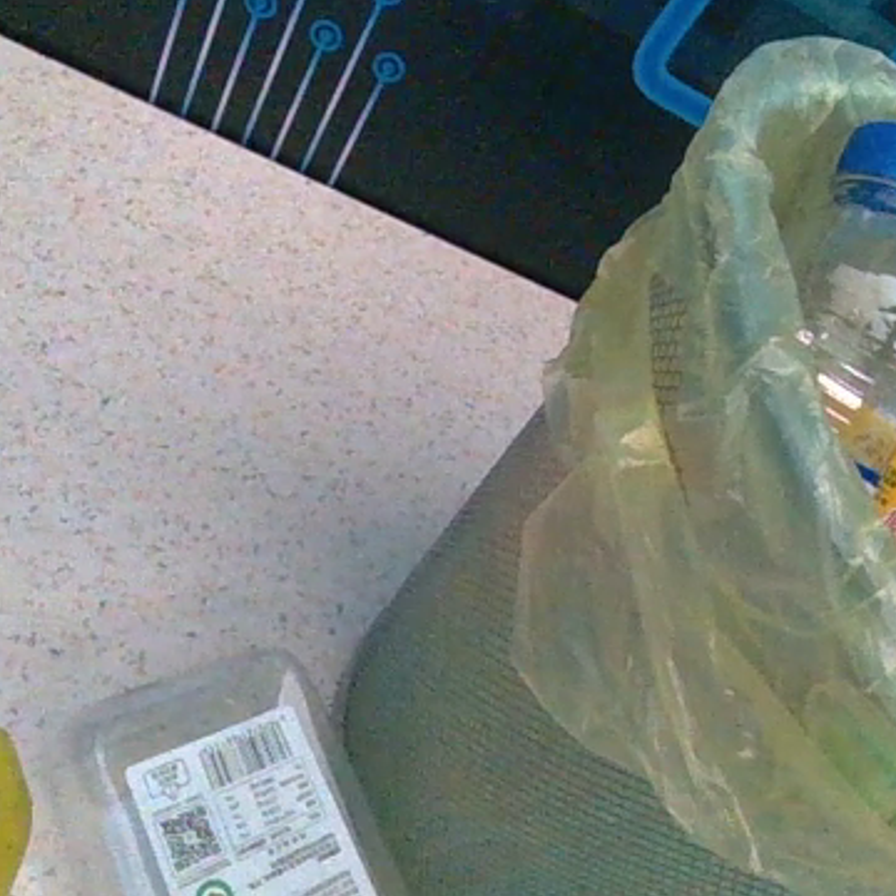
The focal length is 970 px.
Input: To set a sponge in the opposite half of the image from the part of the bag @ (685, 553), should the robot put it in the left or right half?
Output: left
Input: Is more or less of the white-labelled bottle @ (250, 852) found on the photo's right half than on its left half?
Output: less
